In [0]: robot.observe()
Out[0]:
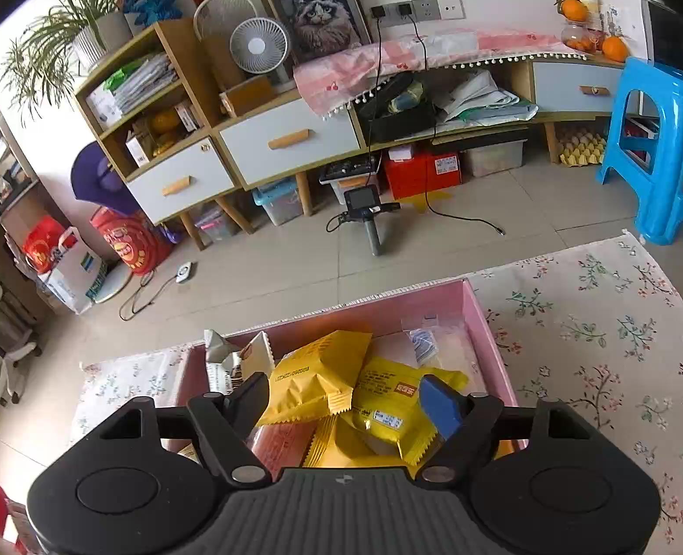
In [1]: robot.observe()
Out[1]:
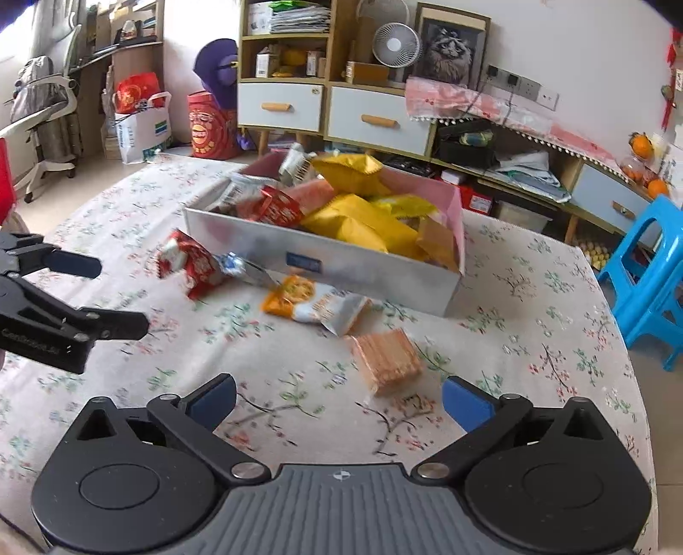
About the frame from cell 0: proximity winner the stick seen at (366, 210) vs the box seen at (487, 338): the box
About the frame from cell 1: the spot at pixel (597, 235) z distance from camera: 1.006 m
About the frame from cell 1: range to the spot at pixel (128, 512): 0.036 m
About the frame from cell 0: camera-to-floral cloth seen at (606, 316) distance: 0.215 m
